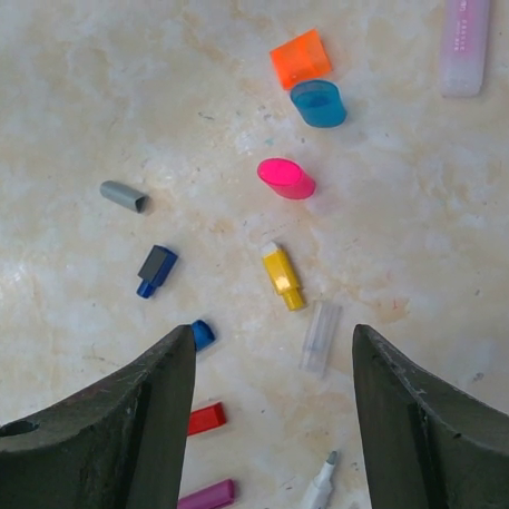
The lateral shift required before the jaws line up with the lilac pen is 100 millimetres to the right.
